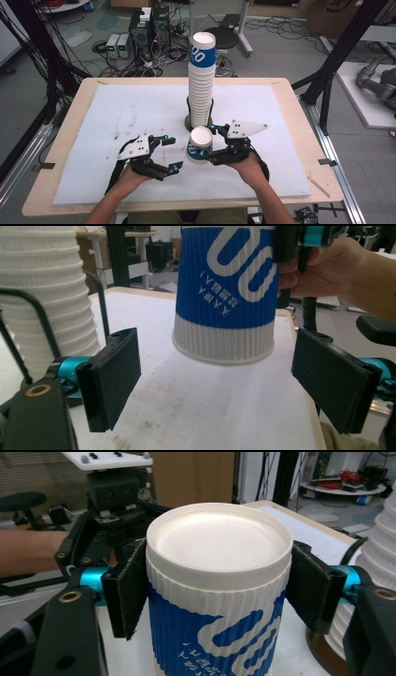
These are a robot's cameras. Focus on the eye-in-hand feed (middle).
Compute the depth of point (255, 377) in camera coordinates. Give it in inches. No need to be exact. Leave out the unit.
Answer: 11
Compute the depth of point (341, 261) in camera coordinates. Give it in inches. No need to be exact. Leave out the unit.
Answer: 8
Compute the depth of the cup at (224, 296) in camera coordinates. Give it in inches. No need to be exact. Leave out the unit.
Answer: 4
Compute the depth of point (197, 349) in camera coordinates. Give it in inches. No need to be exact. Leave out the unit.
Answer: 5
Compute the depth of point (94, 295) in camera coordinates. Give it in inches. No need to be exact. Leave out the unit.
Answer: 23
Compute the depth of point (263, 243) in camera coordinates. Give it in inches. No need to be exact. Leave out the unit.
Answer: 4
